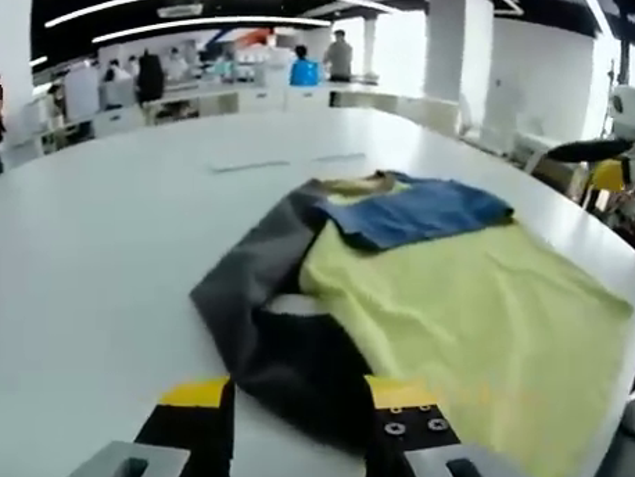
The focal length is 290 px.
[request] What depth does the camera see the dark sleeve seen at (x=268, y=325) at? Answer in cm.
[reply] 17.9 centimeters
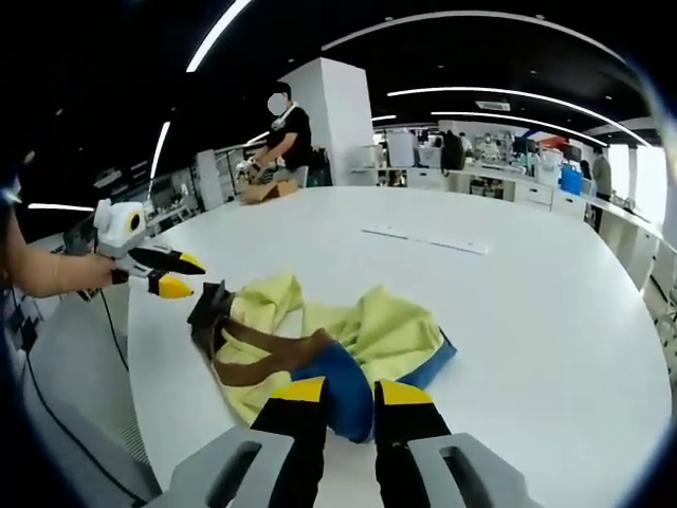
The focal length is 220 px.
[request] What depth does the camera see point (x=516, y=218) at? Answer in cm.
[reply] 54.0 centimeters
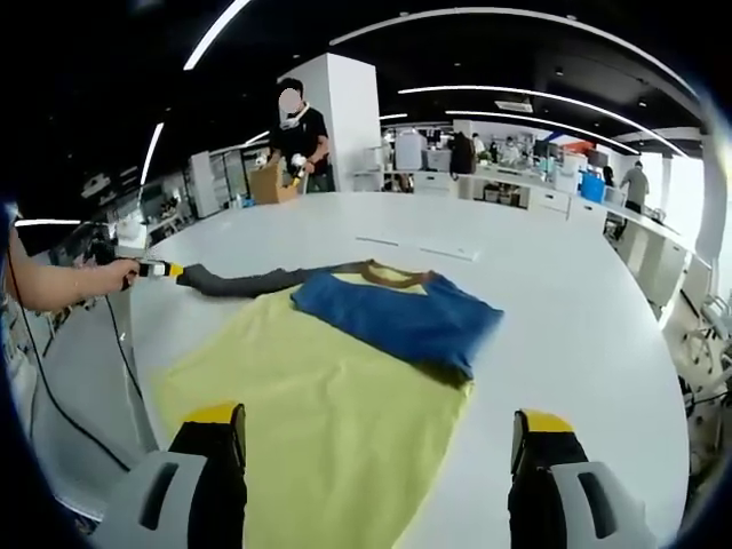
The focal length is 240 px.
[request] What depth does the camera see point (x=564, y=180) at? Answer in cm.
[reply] 147.1 centimeters
